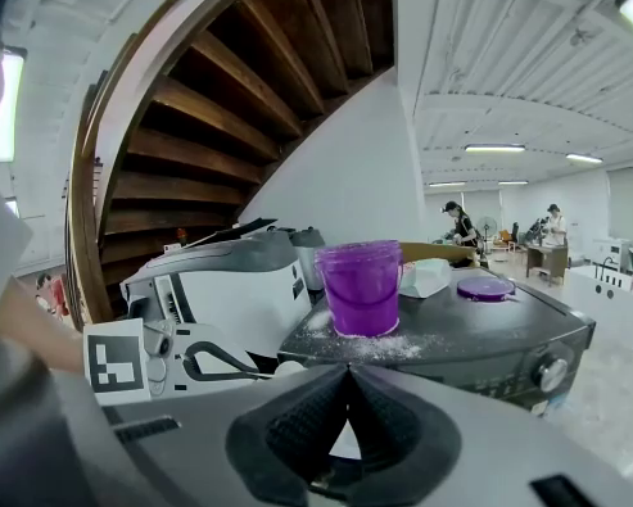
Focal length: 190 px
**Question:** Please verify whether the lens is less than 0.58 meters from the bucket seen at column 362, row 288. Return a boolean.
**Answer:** True

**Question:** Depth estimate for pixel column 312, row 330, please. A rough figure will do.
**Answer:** Approximately 0.40 meters.

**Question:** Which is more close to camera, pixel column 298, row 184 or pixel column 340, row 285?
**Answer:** Pixel column 340, row 285.

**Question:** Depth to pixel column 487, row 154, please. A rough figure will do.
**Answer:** Approximately 3.06 meters.

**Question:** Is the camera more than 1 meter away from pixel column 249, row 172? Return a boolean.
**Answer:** True

